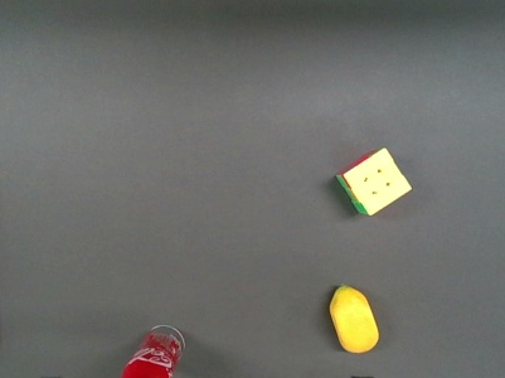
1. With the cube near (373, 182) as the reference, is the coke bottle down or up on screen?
down
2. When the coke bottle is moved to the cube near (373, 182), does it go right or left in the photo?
right
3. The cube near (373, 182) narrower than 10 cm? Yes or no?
yes
